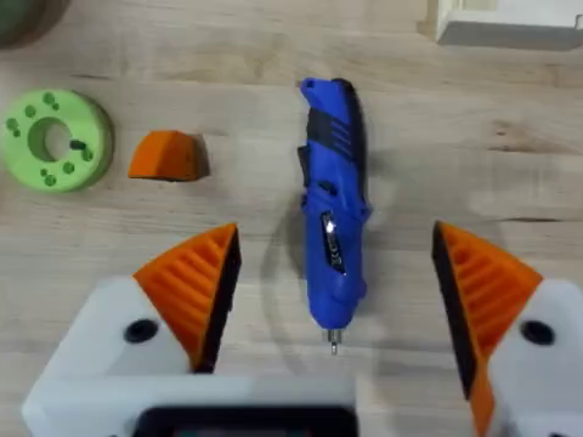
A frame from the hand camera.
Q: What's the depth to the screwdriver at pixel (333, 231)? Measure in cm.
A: approx. 34.6cm
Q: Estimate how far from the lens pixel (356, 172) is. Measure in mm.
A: approx. 351mm
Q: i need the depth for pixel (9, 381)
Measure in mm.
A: approx. 427mm
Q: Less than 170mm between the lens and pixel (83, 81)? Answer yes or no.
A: no
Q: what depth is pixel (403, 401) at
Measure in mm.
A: approx. 390mm
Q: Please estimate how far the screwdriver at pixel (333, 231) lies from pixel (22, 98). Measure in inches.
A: approx. 11.2in
